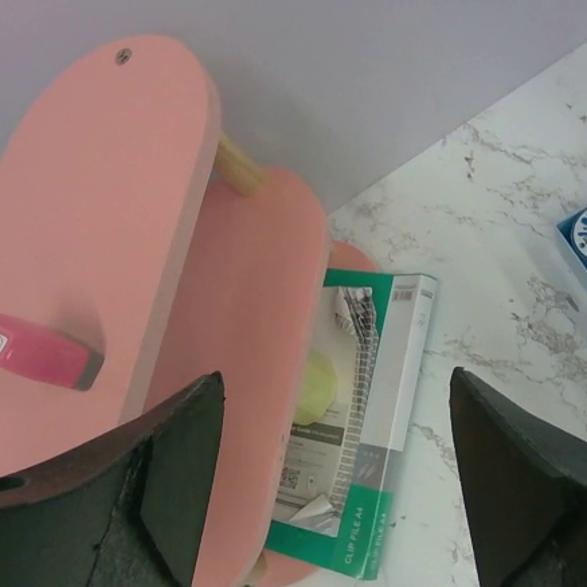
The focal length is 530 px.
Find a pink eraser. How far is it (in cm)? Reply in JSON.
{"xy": [30, 349], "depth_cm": 24.3}
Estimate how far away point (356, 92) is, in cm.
55.0
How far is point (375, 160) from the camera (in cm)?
64.9
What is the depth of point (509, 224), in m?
0.595
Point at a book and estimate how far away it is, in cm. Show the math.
Location: (343, 454)
Edge pixels: (320, 565), (383, 274)
Apparent size = sqrt((383 - 320)^2 + (565 - 274)^2) = 298 px
Real size ≈ 31.0 cm
Depth = focal length * real size / apparent size = 530 * 31.0 / 298 = 55.1 cm
